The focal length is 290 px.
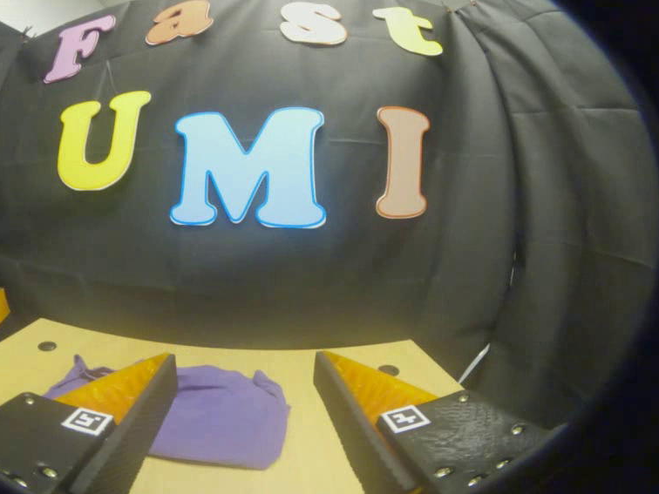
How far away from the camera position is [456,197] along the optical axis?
0.692 meters

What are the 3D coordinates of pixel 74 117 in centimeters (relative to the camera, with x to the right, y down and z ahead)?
(-67.7, -41.9, 45.0)

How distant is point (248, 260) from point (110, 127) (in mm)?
545

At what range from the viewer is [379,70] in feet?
1.984

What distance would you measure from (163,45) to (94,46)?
0.289 meters

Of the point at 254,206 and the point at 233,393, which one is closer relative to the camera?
the point at 233,393

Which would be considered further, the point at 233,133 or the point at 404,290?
the point at 404,290

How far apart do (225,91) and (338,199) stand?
0.402 m

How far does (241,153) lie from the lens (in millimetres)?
557

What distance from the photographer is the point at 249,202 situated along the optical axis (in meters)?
0.574

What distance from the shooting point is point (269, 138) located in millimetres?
563

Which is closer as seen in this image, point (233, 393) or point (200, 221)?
point (233, 393)

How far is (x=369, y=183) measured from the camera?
24.94 inches

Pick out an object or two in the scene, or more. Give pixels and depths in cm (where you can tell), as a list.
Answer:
- table (299,467)
- garment (229,418): 37.9 cm

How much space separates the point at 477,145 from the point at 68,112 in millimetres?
1188

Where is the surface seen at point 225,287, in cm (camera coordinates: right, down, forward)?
(-23.3, 10.9, 60.1)

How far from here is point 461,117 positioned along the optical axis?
66.8 cm

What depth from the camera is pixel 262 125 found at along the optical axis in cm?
56.3
